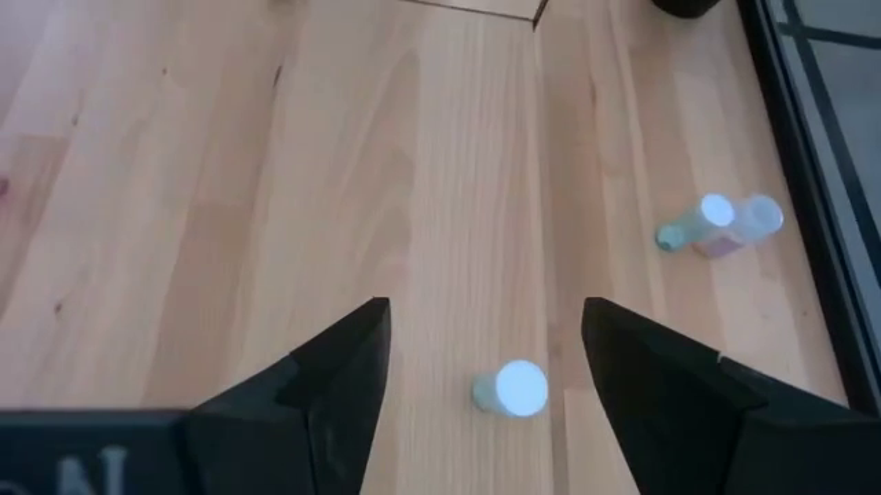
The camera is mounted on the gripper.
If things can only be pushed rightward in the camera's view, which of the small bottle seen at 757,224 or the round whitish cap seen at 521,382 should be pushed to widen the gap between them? The small bottle
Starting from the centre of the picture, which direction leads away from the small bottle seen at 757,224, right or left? Left
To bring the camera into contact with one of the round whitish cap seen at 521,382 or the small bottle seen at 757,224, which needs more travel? The small bottle
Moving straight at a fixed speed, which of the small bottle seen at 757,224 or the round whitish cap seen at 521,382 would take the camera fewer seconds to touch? The round whitish cap
